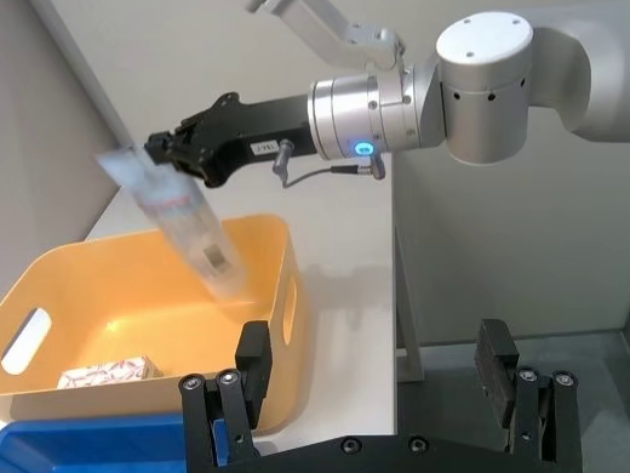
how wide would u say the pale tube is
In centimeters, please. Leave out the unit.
4.7
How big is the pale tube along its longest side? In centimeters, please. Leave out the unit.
16.1
